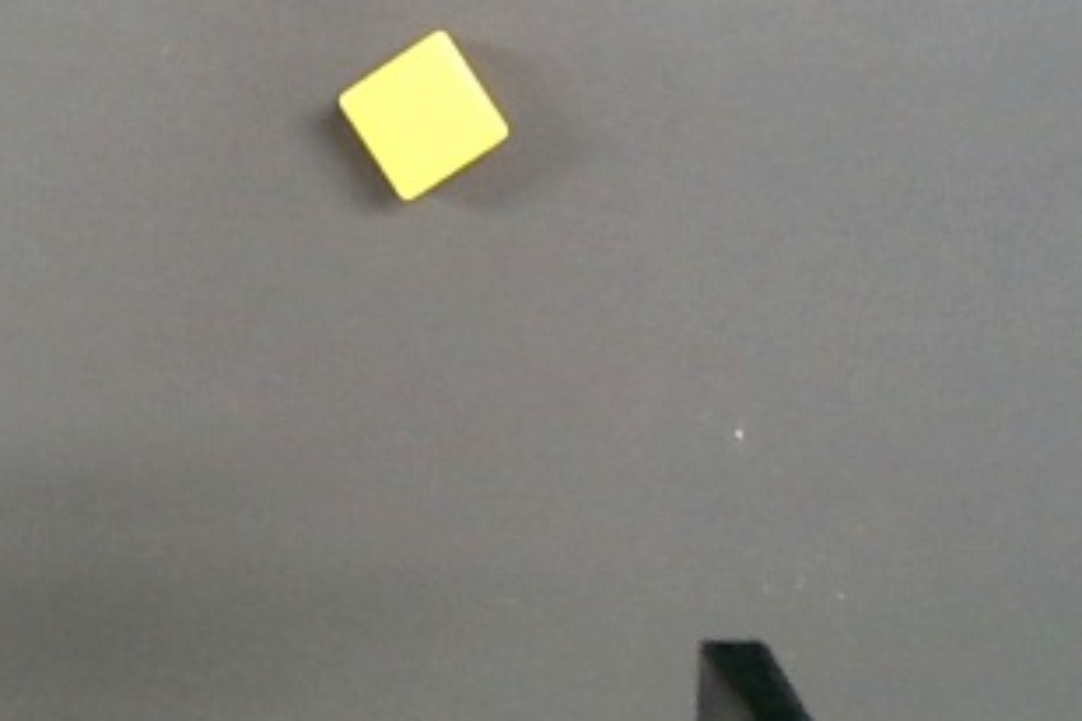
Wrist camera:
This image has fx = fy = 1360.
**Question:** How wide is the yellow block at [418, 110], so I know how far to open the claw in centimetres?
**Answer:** 5 cm.

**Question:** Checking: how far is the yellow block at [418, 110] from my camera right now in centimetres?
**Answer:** 53 cm.

